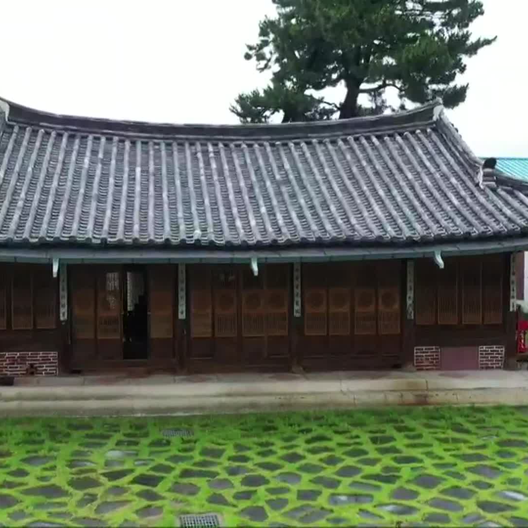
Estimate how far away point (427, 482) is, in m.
7.918
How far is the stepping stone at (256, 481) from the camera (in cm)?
798.4
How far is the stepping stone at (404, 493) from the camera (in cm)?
752.3
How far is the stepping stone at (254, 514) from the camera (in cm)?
703.1
